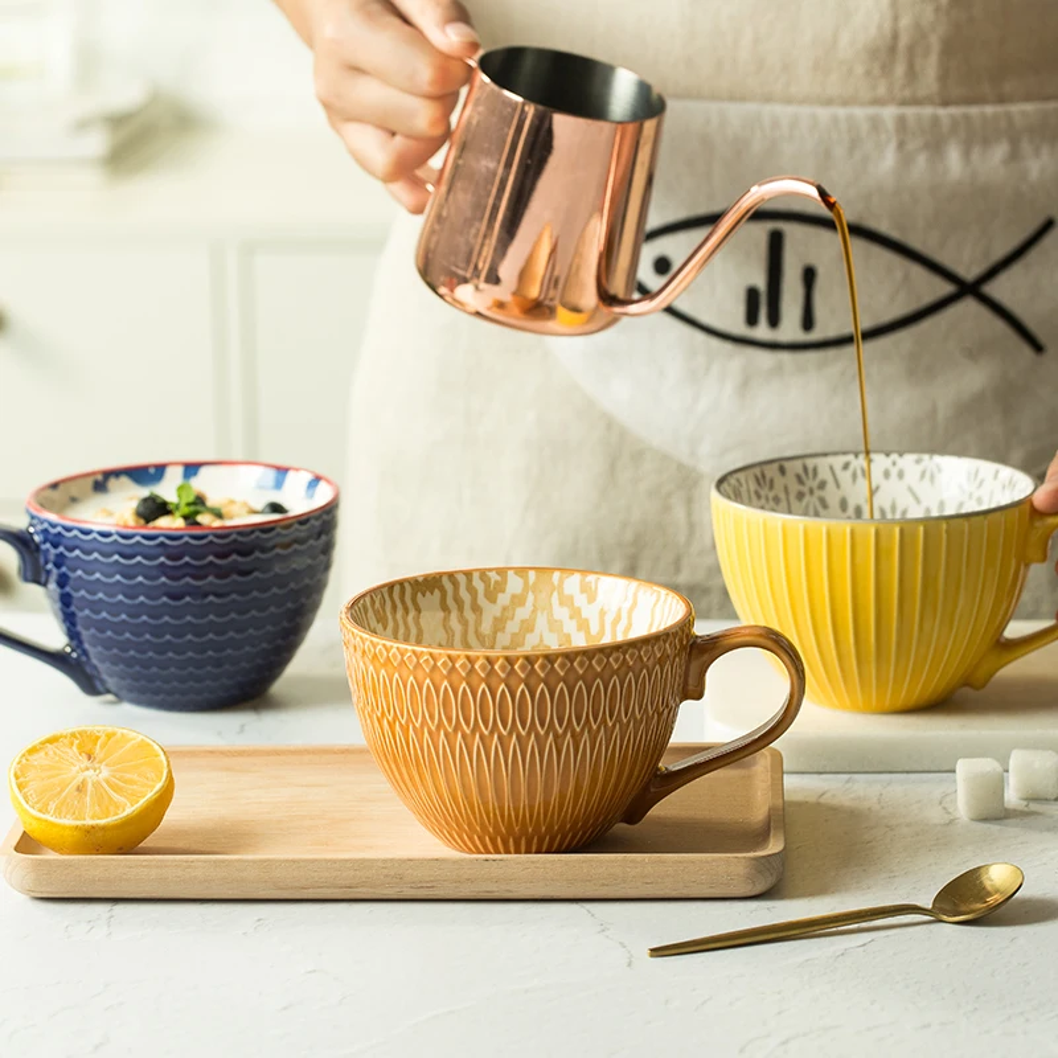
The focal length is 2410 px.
Input: Work out how far the lemon half at [91, 790] is from the camera's viewpoint. [cm] Digits only.
Output: 83.4
Input: Work out how far the spoon handle at [788, 930] is from the camera's viewpoint. [cm] Digits only.
Output: 78.3
Input: Work out how far the orange ceramic mug at [536, 698] is from the camera's viewpoint. [cm] Digits only.
Output: 78.6
Input: Please work out how wide the lemon half at [91, 790] is. [cm] Digits only.
Output: 5.6
Input: how big is the spoon handle at [788, 930] lengthwise
[cm] Digits only.
Output: 9.1
Input: Please estimate the real-world length of the orange ceramic mug at [536, 698], taking its longest visible dimension. [cm] Digits only.
Output: 14.9
